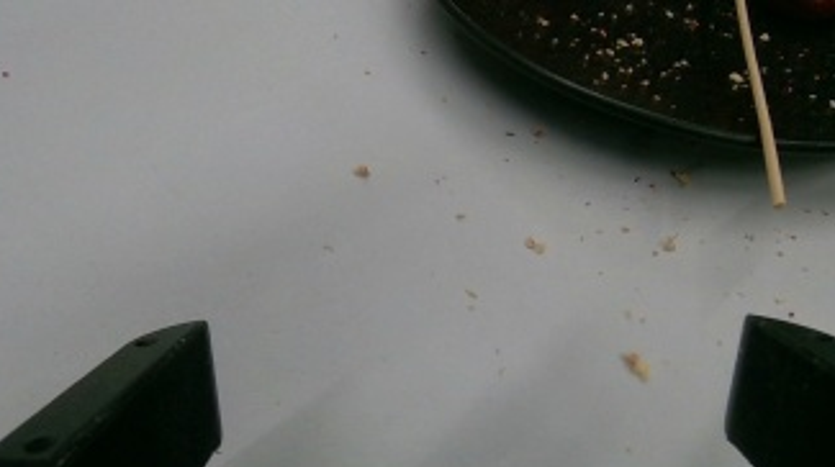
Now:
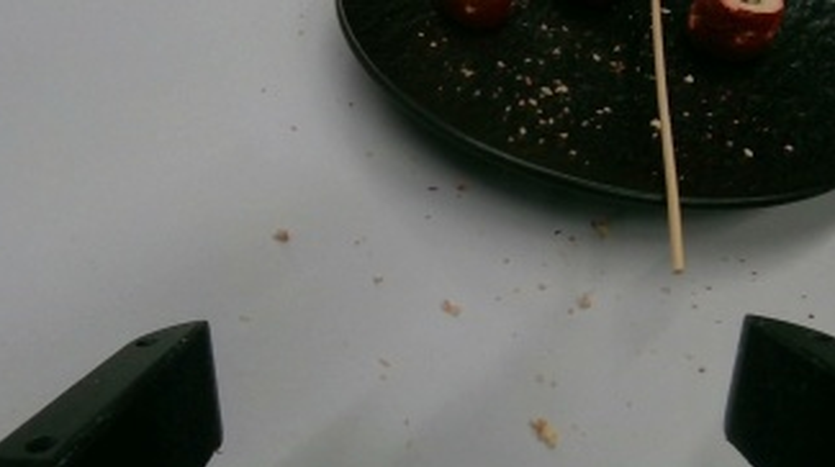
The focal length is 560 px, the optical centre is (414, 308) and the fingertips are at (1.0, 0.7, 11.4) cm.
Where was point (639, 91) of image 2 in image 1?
[713, 47]
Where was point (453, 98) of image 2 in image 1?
[532, 44]
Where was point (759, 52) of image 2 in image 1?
out of view
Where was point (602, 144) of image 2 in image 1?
[683, 94]
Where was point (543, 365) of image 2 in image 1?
[631, 303]
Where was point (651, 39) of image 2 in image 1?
out of view
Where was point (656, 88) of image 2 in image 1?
[740, 40]
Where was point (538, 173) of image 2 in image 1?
[625, 110]
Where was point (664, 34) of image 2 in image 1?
out of view
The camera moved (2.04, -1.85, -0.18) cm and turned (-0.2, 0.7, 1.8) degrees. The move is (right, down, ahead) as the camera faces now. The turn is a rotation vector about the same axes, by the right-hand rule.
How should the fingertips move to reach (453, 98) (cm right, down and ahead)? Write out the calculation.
Same point in image 1: (532, 44)
Lens distortion: small
With the camera's turn undone = (532, 44) rotated by (0.2, -0.7, -1.8) degrees = (517, 39)
Parallax in x = 517 - 453 = 64 px
Pixels from centre = 517 - 414 = 103 px
Depth = (focal length * move right - pixels from centre * move ahead) / parallax = (560 * 2.04 - 103 * (-0.18)) / 64 = (1142.4 - (-18.54)) / 64 = 1160.94 / 64 = 18.1 cm
Right of the camera = (x - centre x) * depth / focal length = (453 - 414) * 18.1 / 560 = 1.3 cm
Down from the camera = (y - centre y) * depth / focal length = (98 - 308) * 18.1 / 560 = -6.8 cm
From the fingertips = (right, down, depth) - fingertips = (1.3, -6.8, 18.1) - (1.0, 0.7, 11.4) = (0.3, -7.5, 6.7) cm
Between the fingers? no
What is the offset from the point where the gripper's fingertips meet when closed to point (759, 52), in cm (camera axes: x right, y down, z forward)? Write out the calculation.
Same point in image 1: out of view, so can't triangulate
Depth by eye ~ 20.6 cm
Right of the camera ~ 12.8 cm
Down from the camera ~ -9.6 cm
From the fingertips = (right, down, depth) - fingertips = (12.8, -9.6, 20.6) - (1.0, 0.7, 11.4) = (11.8, -10.3, 9.2) cm
Between the fingers? no
